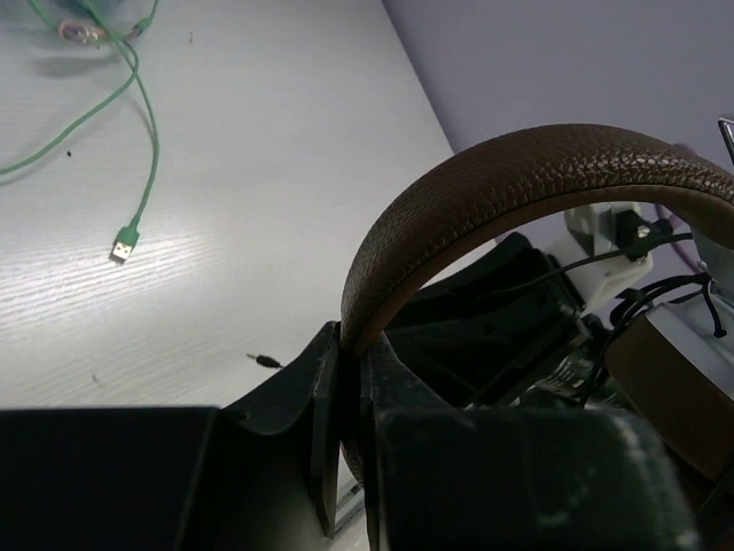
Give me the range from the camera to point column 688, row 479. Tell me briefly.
Looks like 6.0 in.

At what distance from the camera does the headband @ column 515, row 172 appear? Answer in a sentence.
That's 3.8 in.

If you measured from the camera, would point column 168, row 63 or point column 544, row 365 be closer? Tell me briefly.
Closer: point column 544, row 365

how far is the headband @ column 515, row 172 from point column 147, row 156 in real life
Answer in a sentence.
It comes to 16.1 in.

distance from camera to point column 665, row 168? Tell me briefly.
Maybe 3.6 in.

